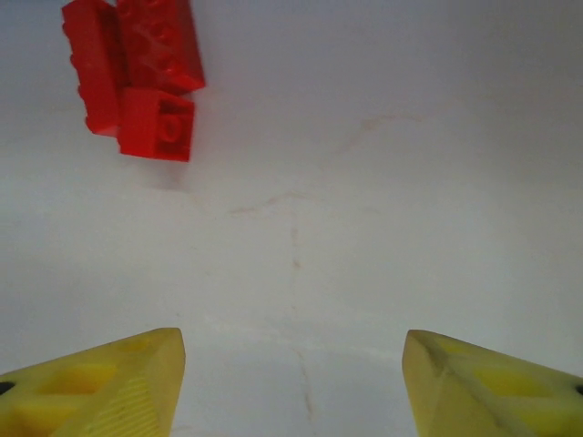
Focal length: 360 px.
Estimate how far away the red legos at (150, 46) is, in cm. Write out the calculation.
Physical span ~ 3.4 cm
Opposite edges: (125, 51), (196, 40)
Apparent span = sqrt((196 - 125)**2 + (51 - 40)**2) = 72 px
Depth = focal length * physical span / apparent span = 360 * 3.4 / 72 = 17.0 cm
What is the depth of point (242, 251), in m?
0.189
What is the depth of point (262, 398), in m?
0.194
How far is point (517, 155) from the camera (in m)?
0.148
